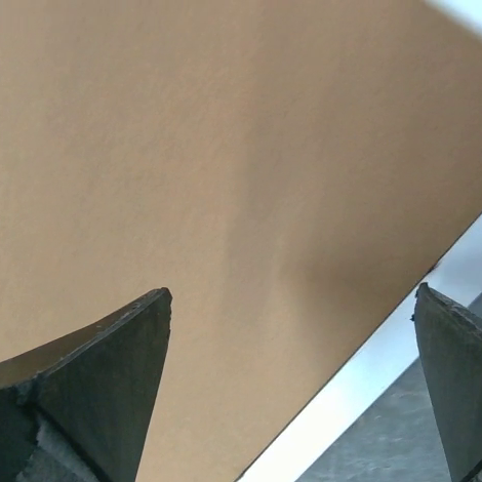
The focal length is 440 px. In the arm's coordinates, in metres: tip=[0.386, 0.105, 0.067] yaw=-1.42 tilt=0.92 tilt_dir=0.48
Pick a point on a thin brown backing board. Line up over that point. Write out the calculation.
Thin brown backing board: pixel (248, 153)
Spot straight below the gripper: (331, 283)
Error right in the picture ~ -0.039 m
Error up in the picture ~ 0.057 m
Picture right, in the arm's axes = (cos(yaw), sin(yaw)) = (cos(-1.42), sin(-1.42)) = (0.150, -0.989)
Picture up, in the arm's axes = (-sin(yaw), cos(yaw)) = (0.989, 0.150)
Move = error right * picture right + error up * picture up = -0.039 * (0.150, -0.989) + 0.057 * (0.989, 0.150) = (0.051, 0.047) m
Target = tip + move = (0.386, 0.105) + (0.051, 0.047) = (0.437, 0.152) m
Length of the move = sqrt(0.051**2 + 0.047**2) = 0.069 m
Lined up to begin with (within 0.02 m)? 0.069 >= 0.02, so no
